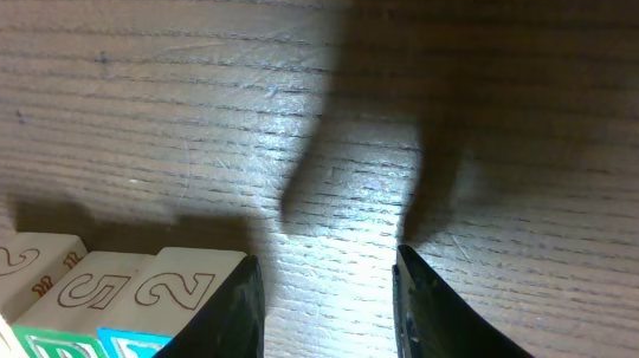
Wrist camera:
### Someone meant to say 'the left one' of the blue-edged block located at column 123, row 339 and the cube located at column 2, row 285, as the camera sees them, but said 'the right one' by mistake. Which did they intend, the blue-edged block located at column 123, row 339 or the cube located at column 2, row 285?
the cube

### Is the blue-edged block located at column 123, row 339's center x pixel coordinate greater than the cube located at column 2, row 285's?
yes

